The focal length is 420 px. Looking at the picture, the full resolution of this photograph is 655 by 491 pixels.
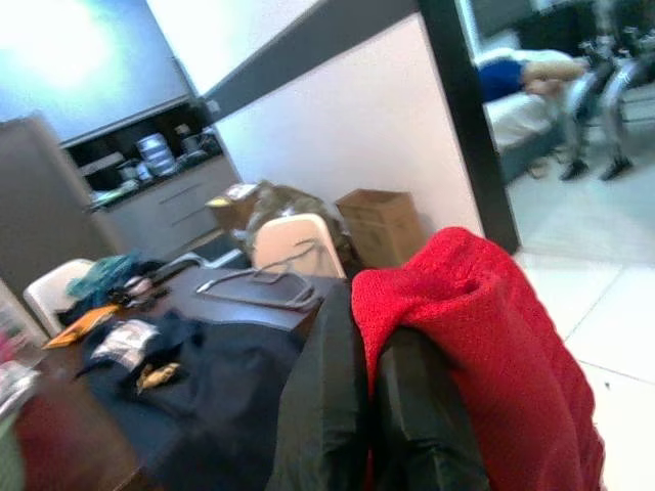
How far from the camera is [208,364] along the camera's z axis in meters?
0.50

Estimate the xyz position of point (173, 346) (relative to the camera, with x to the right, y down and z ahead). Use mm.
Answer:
(-206, 134, 564)

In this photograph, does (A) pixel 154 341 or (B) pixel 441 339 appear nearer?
(B) pixel 441 339

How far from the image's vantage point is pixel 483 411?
0.276 feet

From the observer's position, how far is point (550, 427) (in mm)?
85

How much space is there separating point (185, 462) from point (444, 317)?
1.509ft

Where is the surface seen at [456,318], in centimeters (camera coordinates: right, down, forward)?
(2.4, 1.3, 7.8)

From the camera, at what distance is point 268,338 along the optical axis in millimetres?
523

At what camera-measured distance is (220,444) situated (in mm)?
465

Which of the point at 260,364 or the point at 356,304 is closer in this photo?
the point at 356,304

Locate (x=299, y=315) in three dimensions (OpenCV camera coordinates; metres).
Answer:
(-0.039, 0.095, 0.572)

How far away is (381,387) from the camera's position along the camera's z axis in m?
0.07

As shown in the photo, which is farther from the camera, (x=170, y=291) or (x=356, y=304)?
(x=170, y=291)

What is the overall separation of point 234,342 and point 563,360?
0.47m

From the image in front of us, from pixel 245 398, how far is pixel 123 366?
8.78 inches

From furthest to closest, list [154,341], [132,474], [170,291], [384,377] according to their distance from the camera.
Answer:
[170,291]
[154,341]
[132,474]
[384,377]

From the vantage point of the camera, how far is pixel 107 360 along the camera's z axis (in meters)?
0.64

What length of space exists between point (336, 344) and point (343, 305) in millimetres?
13

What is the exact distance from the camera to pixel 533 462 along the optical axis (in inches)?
3.44

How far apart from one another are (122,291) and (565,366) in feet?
3.42

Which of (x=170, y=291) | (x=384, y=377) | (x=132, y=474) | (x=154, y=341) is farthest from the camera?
(x=170, y=291)

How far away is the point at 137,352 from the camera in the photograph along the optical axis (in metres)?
0.58
